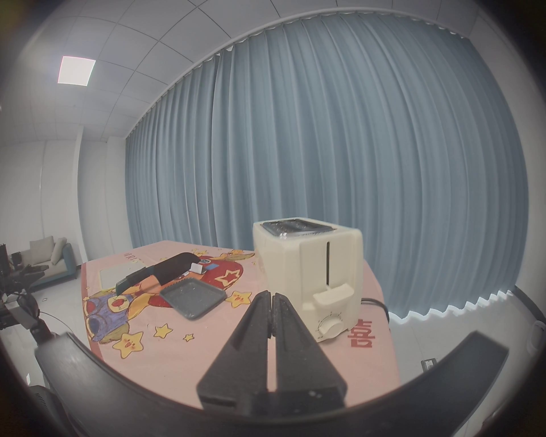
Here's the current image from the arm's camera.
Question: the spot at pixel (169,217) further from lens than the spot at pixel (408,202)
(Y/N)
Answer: Y.

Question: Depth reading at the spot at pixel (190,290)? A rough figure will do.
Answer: About 0.32 m.

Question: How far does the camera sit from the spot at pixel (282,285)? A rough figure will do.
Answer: About 0.16 m.

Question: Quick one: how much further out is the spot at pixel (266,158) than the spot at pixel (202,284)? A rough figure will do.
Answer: About 0.74 m.

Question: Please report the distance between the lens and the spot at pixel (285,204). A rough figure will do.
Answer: About 1.06 m.

